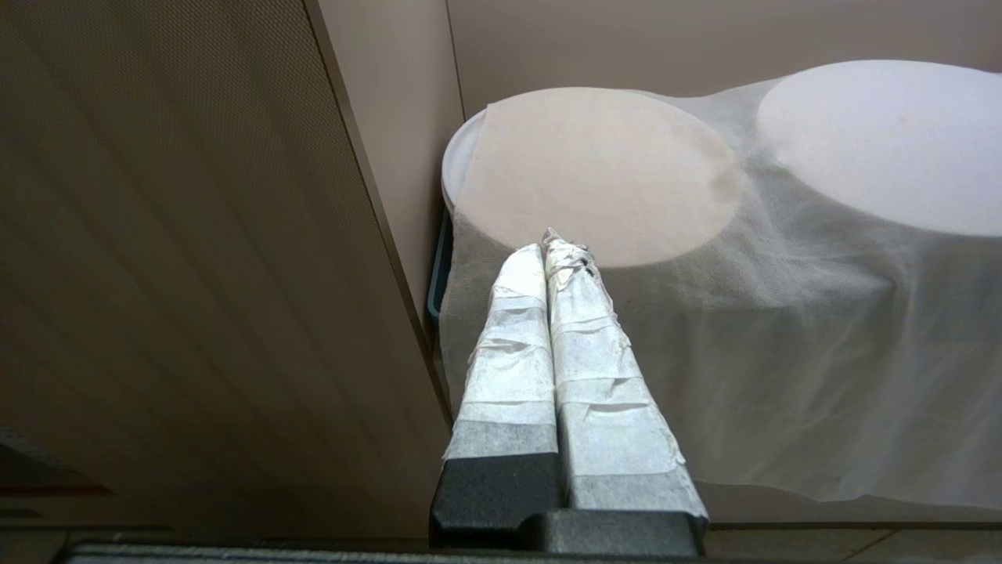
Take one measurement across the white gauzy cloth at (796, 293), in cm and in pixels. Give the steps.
Physical size ≈ 39.1 cm
Endpoints: (796, 88), (796, 492)
Size in the image = 492 − 88 = 404 px
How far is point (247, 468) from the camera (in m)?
0.51
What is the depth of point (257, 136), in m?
0.24
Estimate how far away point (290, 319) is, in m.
0.34
